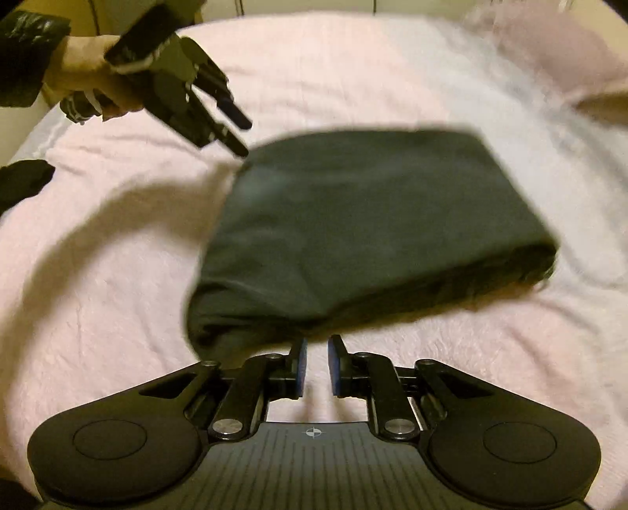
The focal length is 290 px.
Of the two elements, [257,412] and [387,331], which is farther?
[387,331]

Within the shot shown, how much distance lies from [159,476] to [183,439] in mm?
12

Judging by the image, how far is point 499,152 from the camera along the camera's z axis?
301 millimetres

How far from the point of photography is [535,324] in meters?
0.193

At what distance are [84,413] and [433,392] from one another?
0.305 feet

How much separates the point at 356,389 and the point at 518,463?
0.191ft

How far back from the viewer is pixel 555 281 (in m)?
0.207

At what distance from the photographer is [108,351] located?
0.693ft

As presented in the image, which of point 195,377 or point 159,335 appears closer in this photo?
point 195,377

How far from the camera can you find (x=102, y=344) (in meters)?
0.215

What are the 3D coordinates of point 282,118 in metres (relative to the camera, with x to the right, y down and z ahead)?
(-0.036, -0.207, 0.350)

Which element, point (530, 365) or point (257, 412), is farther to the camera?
point (530, 365)

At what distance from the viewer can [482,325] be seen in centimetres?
20.1

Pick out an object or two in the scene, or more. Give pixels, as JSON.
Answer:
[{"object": "pink pillow", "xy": [557, 51]}]

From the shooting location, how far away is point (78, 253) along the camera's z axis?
0.268 metres

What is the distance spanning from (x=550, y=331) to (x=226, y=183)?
352 millimetres

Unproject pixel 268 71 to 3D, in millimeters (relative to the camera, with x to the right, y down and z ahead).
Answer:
(-75, -367, 435)

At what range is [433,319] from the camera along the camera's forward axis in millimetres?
208
